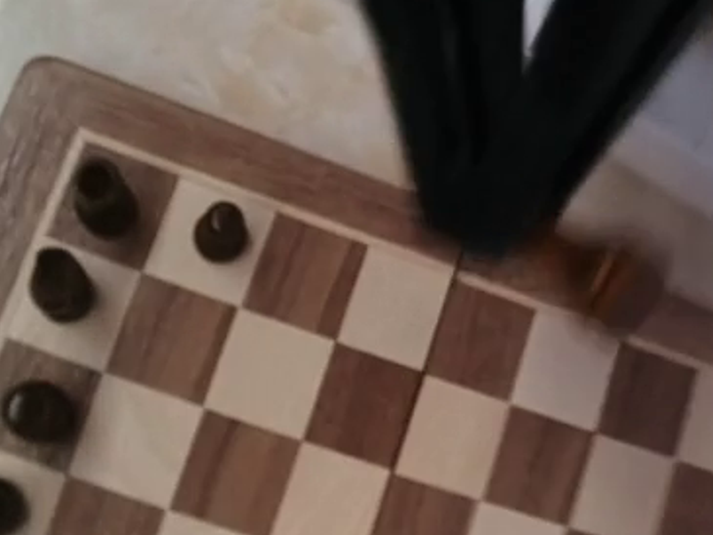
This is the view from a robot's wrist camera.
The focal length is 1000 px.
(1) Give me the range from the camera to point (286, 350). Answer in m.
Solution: 0.29 metres
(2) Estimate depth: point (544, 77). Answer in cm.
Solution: 13 centimetres
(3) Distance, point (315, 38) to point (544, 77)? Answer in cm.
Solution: 22 centimetres
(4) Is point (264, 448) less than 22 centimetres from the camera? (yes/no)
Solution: no
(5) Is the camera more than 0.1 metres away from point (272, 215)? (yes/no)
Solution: yes
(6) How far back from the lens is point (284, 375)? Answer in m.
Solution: 0.29 metres
